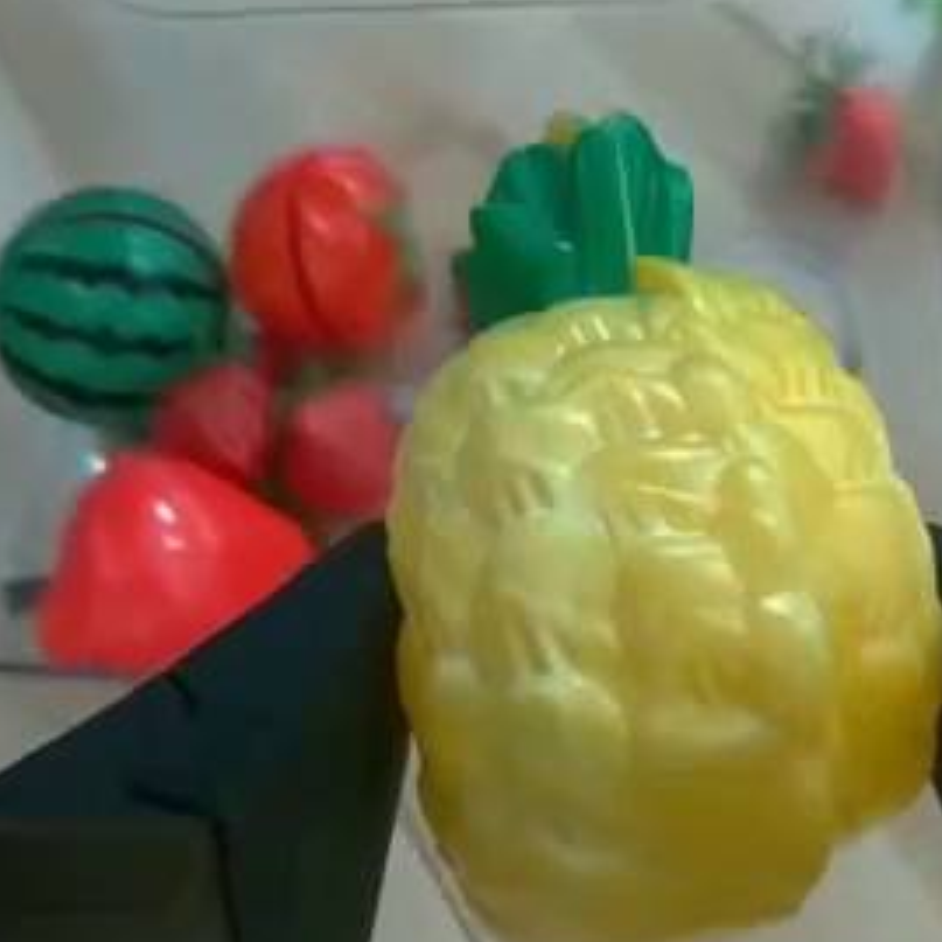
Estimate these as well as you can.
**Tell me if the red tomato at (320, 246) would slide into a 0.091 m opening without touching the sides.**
Yep

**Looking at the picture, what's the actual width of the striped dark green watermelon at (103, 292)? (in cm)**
Approximately 6.0 cm.

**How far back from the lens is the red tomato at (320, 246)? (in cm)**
The red tomato at (320, 246) sits about 28.7 cm away.

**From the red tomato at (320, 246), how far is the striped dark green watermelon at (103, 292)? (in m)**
About 0.053 m apart.

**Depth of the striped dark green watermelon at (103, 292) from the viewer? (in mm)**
About 278 mm from the camera.

